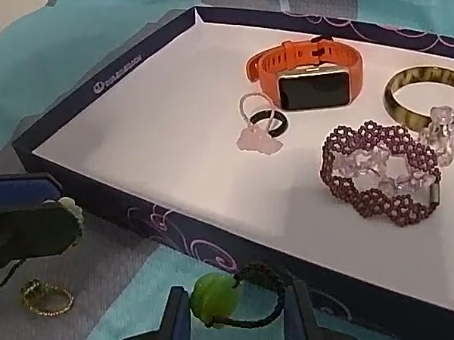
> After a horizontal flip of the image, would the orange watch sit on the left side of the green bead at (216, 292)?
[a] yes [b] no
[a]
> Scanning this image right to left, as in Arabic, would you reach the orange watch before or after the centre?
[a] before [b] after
[a]
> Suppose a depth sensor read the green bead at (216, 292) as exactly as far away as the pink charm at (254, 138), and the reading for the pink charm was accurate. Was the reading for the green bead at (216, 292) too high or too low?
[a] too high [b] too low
[a]
